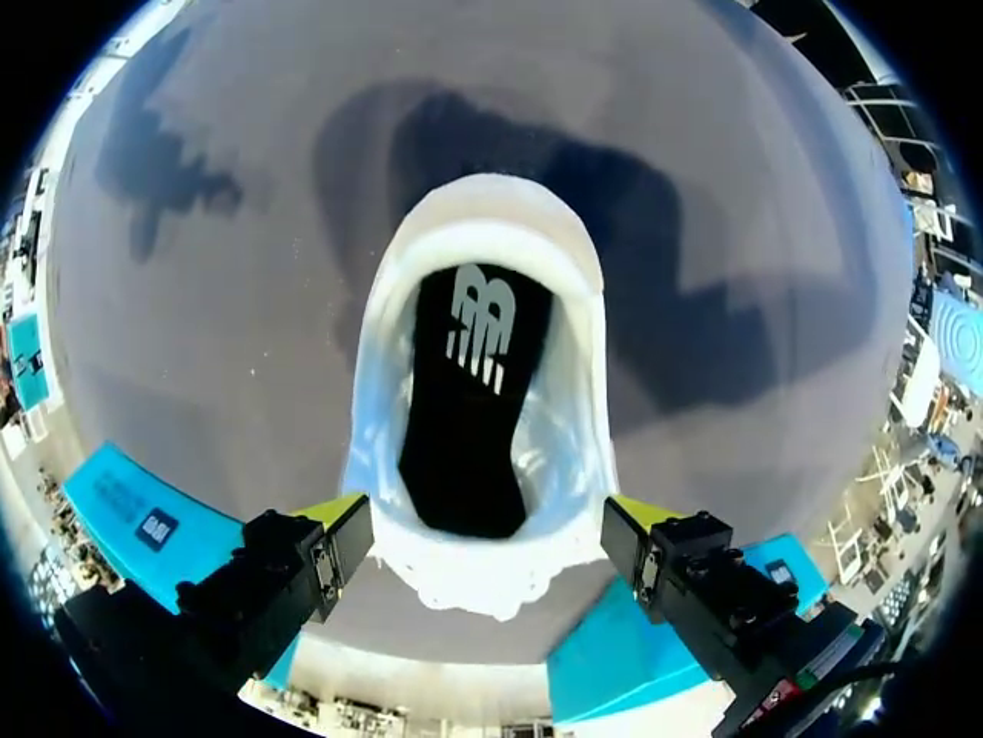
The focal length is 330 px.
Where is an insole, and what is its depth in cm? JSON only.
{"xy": [483, 314], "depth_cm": 14.3}
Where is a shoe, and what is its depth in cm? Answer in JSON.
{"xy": [503, 345], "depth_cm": 14.8}
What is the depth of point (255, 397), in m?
0.199
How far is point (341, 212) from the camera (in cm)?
15.7
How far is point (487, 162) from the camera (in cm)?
14.9
